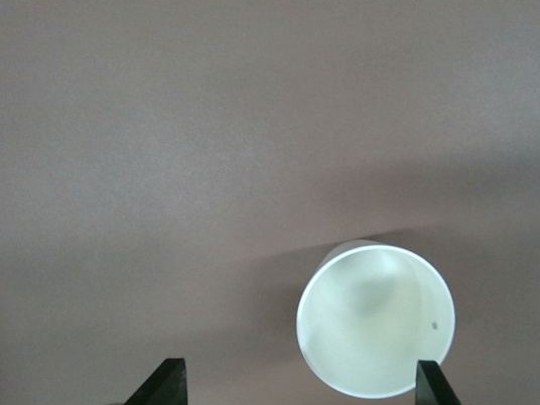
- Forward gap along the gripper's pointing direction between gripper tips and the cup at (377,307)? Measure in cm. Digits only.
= 10.7
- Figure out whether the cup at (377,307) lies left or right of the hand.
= right
